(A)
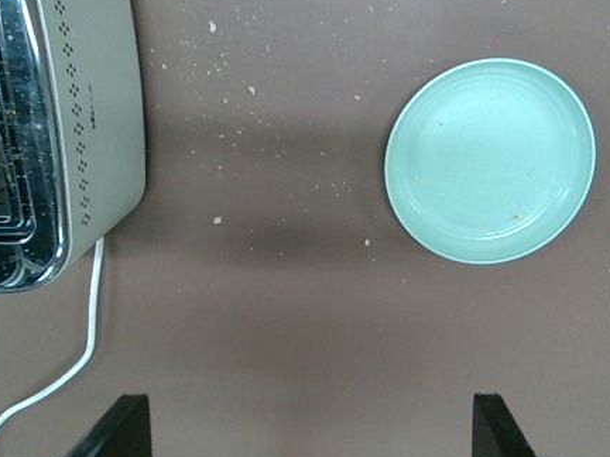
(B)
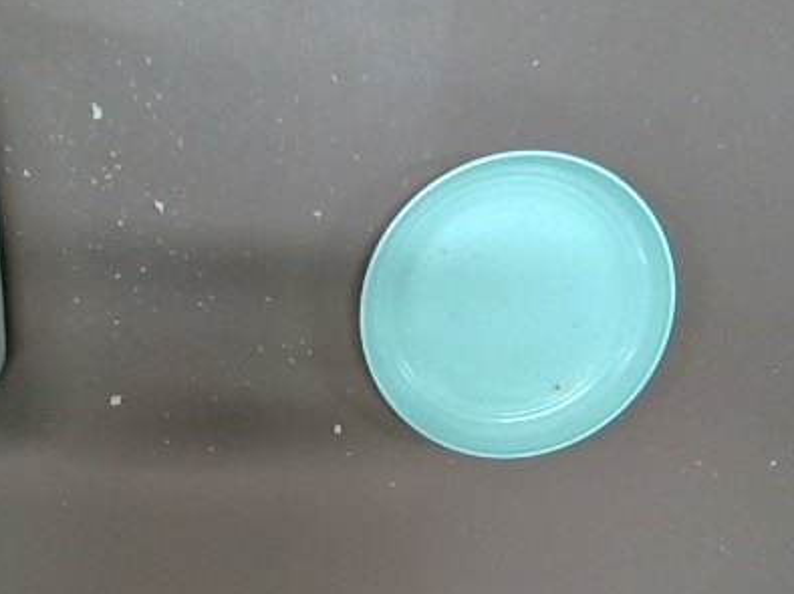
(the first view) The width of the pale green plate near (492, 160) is 7.9 in.
